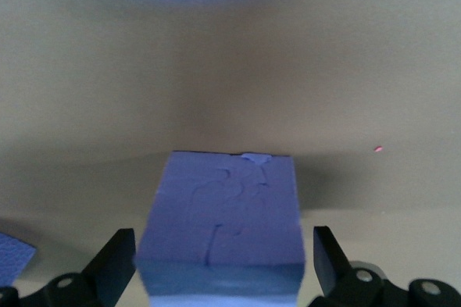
Are my fingertips within 3 cm of the purple block at (221, 244)?
no

